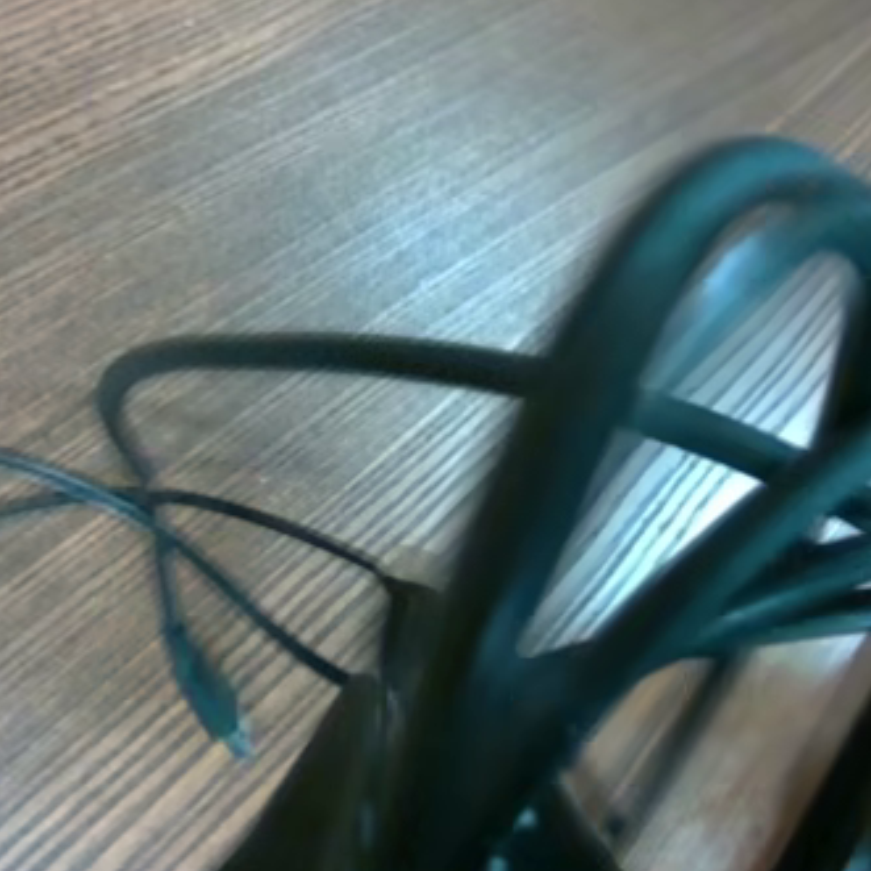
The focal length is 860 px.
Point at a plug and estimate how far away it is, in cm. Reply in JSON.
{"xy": [203, 682], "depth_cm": 23.4}
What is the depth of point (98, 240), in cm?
23.3
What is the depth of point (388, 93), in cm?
28.3
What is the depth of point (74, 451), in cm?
22.4
